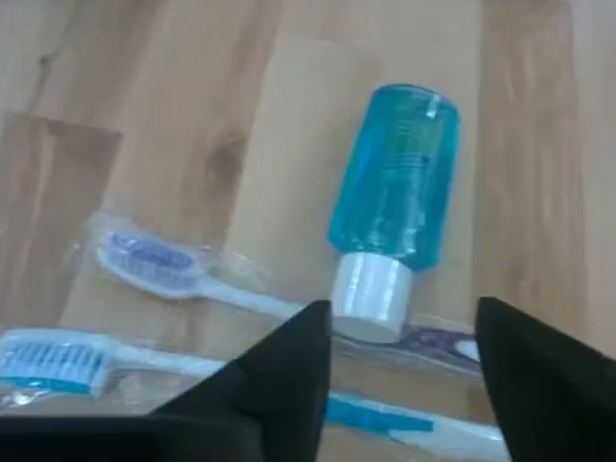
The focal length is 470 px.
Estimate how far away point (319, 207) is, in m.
0.168
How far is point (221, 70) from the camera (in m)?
0.181
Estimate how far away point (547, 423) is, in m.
0.074
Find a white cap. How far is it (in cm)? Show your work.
Location: (371, 286)
Opposite edges: (363, 341), (377, 255)
Size in pixels = √((377 − 363)² + (341 − 255)²) = 87 px
Actual size ≈ 2.7 cm
Depth = focal length × actual size / size in pixels = 470 × 2.7 / 87 = 14.6 cm
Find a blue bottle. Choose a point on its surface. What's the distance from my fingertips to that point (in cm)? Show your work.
Where the fingertips would meet: at (410, 312), depth ≈ 11.0 cm
Blue bottle: at (390, 209), depth ≈ 14.5 cm
Ahead = object depth − fingertip depth = 14.5 − 11.0 = 3.5 cm
Right of the fingertips ≈ -0.3 cm
Down from the fingertips ≈ -2.6 cm
Total distance = √(ahead² + right² + down²) = √(3.5² + (-0.3)² + (-2.6)²) = 4.4 cm
